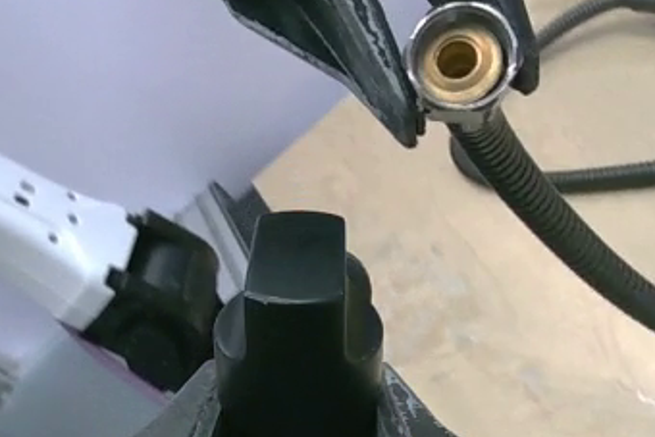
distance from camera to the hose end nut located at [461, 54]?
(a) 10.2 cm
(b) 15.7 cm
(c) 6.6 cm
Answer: b
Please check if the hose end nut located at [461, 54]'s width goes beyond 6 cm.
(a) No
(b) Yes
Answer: a
